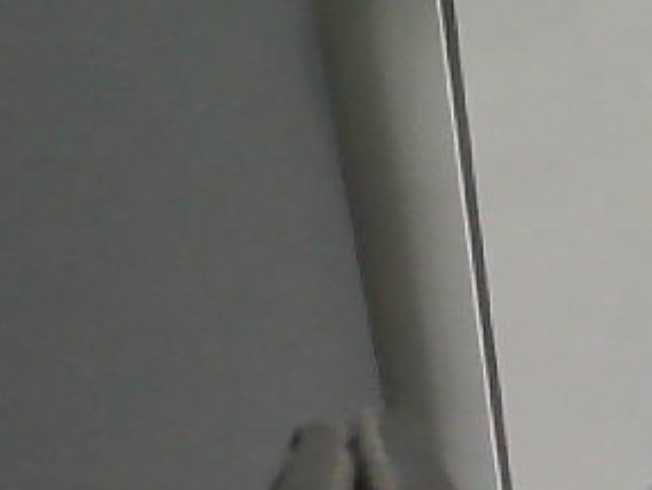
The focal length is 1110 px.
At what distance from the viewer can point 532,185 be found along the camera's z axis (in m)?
0.971

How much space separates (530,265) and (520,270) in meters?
0.011

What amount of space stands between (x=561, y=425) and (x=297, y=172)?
450mm

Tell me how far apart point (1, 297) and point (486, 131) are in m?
0.415

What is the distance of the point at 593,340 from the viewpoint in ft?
3.586

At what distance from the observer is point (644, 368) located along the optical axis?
114.9 cm

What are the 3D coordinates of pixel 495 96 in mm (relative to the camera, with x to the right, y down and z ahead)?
(140, -122, 912)

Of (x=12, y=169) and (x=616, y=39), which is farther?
(x=616, y=39)

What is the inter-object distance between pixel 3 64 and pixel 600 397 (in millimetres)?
709

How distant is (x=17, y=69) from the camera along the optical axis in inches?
26.40

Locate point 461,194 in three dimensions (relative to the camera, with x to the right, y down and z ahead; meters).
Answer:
(0.117, -0.043, 0.955)

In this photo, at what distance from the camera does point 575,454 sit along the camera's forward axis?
3.749ft

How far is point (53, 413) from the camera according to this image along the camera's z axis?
771 millimetres

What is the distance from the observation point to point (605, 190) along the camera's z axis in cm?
102.3

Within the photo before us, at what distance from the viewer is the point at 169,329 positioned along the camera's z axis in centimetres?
80.6

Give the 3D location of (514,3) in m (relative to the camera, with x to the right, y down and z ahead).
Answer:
(0.152, -0.195, 0.888)

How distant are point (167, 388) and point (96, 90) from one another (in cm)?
23.5

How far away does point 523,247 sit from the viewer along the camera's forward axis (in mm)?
994

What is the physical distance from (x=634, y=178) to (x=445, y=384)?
27.8 cm
